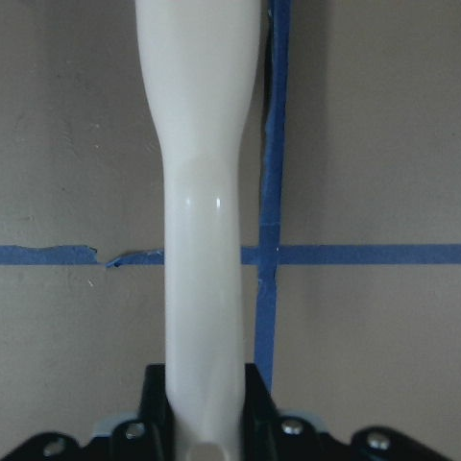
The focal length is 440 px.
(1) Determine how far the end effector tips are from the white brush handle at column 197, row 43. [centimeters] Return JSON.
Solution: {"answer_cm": 11.8}
